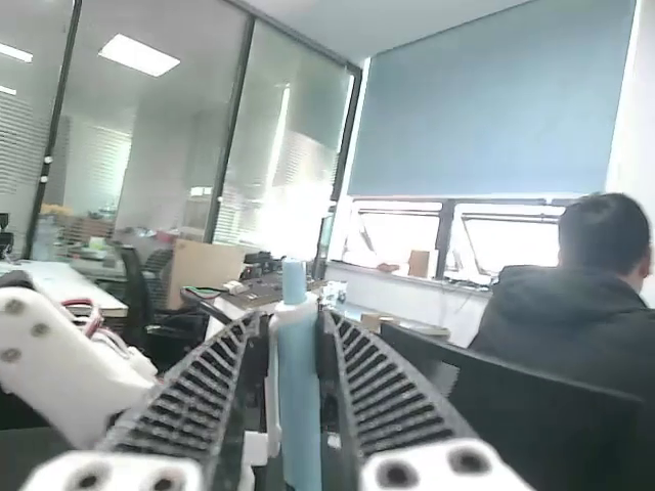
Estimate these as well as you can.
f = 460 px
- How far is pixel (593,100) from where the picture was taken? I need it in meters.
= 2.130
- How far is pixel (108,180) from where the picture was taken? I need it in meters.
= 2.603
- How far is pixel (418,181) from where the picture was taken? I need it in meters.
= 2.825
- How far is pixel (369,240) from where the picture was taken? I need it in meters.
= 3.145
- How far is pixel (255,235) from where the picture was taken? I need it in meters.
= 3.110
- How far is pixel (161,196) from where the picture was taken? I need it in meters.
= 2.765
